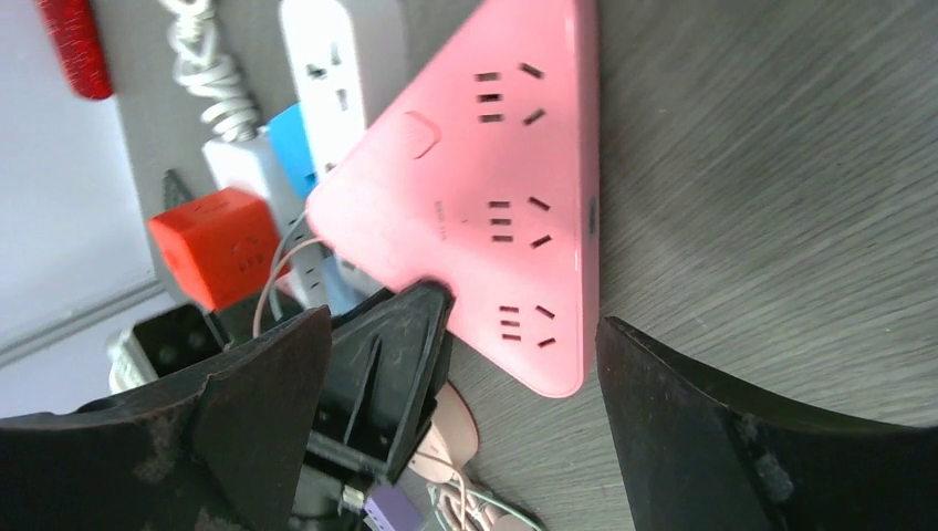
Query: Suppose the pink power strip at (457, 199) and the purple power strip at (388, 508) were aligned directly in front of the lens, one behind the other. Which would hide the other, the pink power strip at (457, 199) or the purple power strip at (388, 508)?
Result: the pink power strip
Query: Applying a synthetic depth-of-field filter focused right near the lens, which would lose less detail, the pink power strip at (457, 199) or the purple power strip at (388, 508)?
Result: the pink power strip
